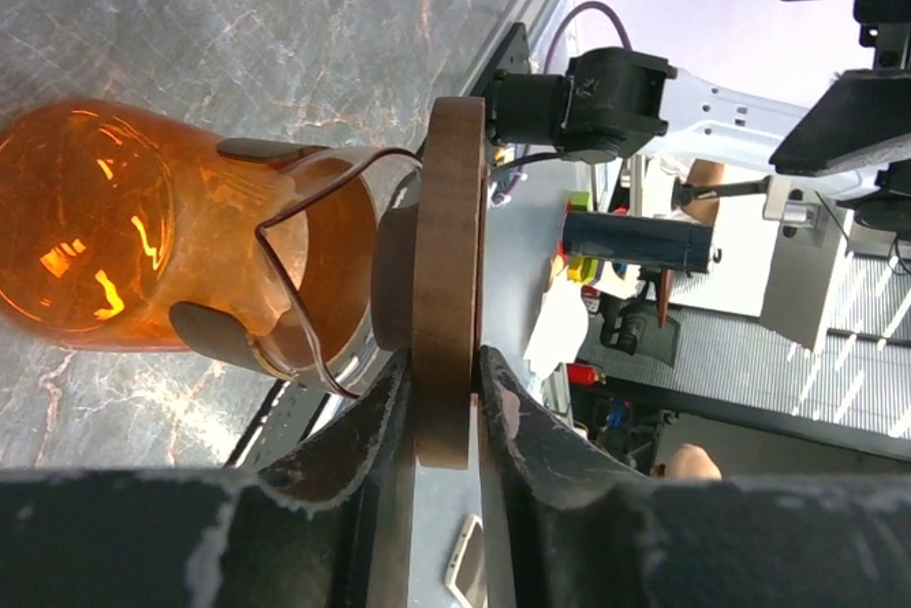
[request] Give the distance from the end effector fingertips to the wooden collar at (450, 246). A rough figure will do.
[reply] 4 cm
